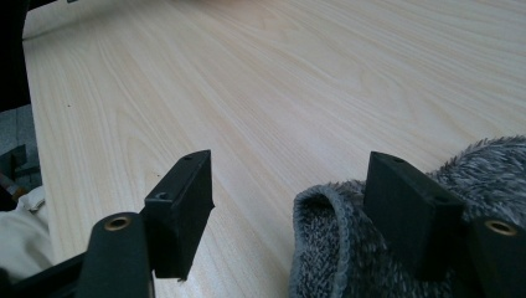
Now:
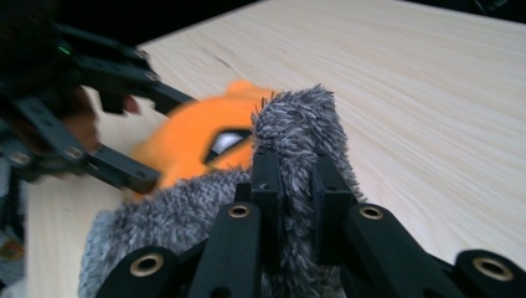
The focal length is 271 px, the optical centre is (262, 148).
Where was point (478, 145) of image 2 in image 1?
[460, 33]
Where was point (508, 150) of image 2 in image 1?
[488, 35]
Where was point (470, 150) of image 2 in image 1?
[452, 37]
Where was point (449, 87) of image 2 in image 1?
out of view
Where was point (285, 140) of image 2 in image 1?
out of view
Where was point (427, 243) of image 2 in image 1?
[401, 108]
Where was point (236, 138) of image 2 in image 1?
out of view
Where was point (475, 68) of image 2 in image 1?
out of view
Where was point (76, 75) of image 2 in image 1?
out of view
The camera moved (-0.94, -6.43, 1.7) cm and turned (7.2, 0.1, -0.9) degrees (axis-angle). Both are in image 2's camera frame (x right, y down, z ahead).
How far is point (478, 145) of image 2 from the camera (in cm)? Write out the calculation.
Same point in image 1: (460, 33)
Lens distortion: small
With the camera's turn undone = (460, 33) rotated by (-7.2, -0.1, 0.9) degrees = (452, 74)
Shift in y = 74 - 145 = -71 px
Pixels from centre = 74 - 148 = -74 px
Depth = (focal length * move down - pixels from centre * move ahead) / shift = (271 * (-6.43) - (-74) * 1.7) / (-71) = (-1742.53 - (-125.8)) / (-71) = -1616.73 / (-71) = 22.8 cm
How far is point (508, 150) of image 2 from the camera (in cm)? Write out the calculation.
Same point in image 1: (488, 35)
Lens distortion: small
With the camera's turn undone = (488, 35) rotated by (-7.2, -0.1, 0.9) degrees = (479, 77)
Shift in y = 77 - 150 = -73 px
Pixels from centre = 77 - 148 = -71 px
Depth = (focal length * move down - pixels from centre * move ahead) / shift = (271 * (-6.43) - (-71) * 1.7) / (-73) = (-1742.53 - (-120.7)) / (-73) = -1621.83 / (-73) = 22.2 cm
